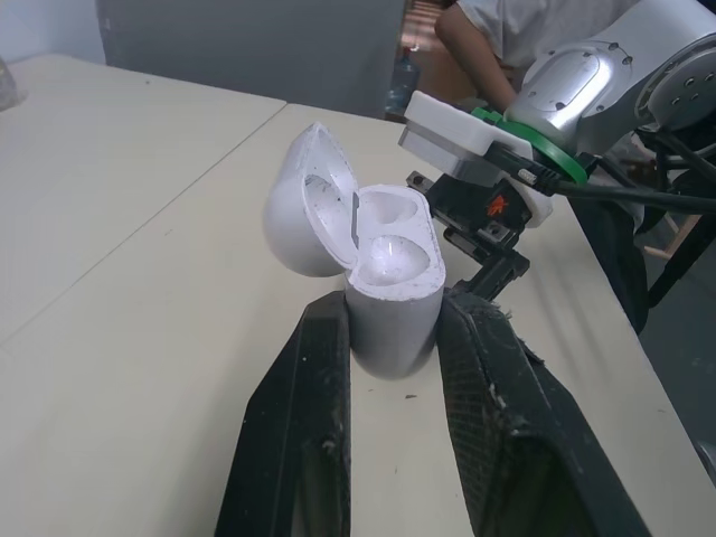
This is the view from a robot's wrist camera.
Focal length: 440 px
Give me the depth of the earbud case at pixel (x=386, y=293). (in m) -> 0.082
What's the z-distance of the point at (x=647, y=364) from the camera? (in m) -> 0.305
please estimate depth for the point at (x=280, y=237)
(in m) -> 0.084
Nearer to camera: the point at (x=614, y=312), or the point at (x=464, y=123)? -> point at (x=464, y=123)
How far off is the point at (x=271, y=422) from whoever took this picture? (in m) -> 0.063
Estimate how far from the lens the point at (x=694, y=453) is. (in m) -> 0.252
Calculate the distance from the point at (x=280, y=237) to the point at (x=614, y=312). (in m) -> 0.341
